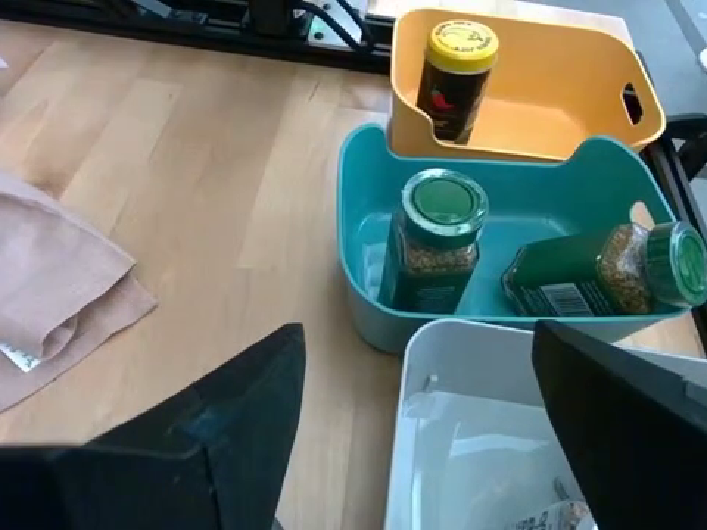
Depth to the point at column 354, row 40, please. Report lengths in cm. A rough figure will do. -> 47 centimetres
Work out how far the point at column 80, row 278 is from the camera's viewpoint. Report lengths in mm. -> 301 millimetres
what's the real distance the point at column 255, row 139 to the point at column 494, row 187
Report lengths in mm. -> 206 millimetres
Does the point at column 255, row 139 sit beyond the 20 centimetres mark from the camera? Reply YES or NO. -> YES
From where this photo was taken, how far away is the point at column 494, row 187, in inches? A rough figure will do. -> 14 inches
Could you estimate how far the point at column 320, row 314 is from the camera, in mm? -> 323 millimetres
